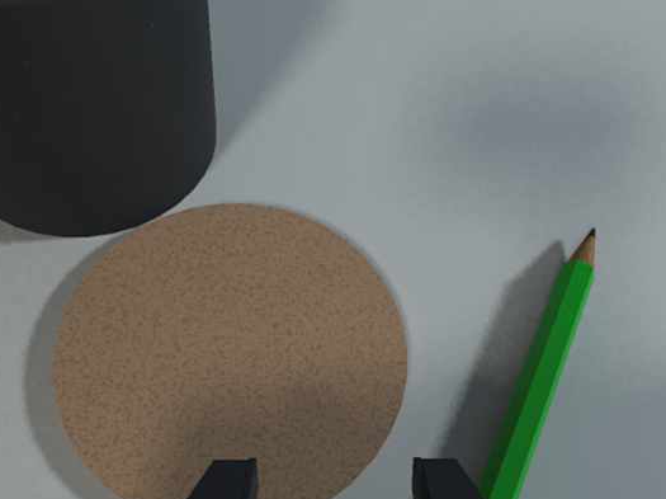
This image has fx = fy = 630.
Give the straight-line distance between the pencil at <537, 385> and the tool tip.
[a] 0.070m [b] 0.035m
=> a
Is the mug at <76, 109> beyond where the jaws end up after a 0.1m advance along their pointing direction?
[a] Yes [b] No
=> b
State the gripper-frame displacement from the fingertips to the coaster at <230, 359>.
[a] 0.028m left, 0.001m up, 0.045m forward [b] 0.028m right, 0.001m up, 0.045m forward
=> a
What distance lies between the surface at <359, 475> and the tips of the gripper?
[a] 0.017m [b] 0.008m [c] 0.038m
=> c
